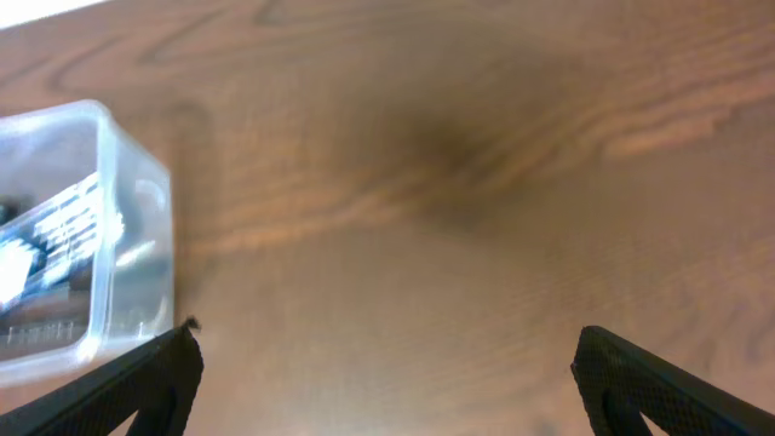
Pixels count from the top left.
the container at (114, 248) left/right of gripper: left
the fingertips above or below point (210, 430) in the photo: above
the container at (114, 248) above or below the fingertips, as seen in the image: above
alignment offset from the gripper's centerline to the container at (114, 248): 185 mm left, 59 mm down
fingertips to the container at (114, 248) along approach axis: 159 mm
